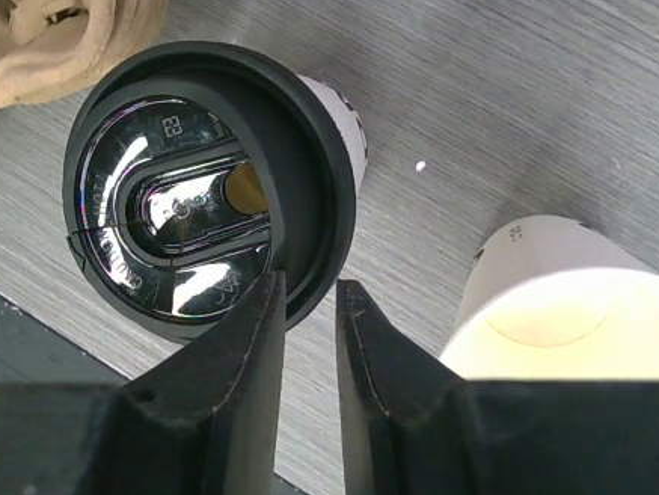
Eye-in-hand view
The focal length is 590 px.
### Could you work out the distance between the lid at [204, 186] and the open cup at [588, 307]? I need it in centimeters.
Approximately 18.9 centimeters.

### quick q: the spot at pixel [107, 27] under 14 centimeters from the cam?
No

### Compute the depth of the lid at [204, 186] in camera coordinates. I need it in centimeters.
Depth: 15.3 centimeters.

